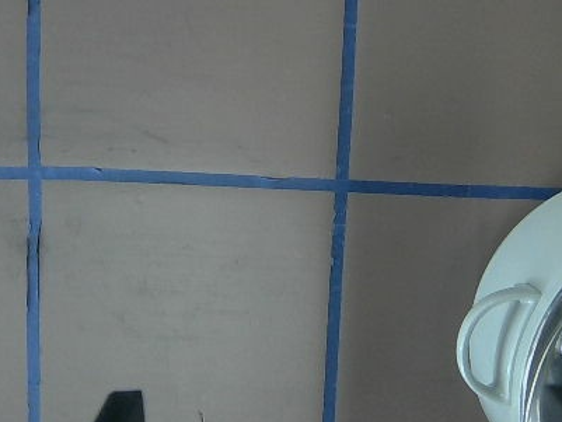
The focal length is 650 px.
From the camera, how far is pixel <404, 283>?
Maybe 50.9 centimetres.
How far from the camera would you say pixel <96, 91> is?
Approximately 49.4 centimetres.
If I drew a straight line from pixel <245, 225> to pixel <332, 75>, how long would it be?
13.3 centimetres or so.
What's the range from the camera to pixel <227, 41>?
Its depth is about 48.3 centimetres.
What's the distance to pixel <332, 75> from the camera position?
Close to 48.4 centimetres.
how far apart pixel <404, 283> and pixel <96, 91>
Looks like 28.1 centimetres.
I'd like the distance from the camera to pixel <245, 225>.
Maybe 50.6 centimetres.
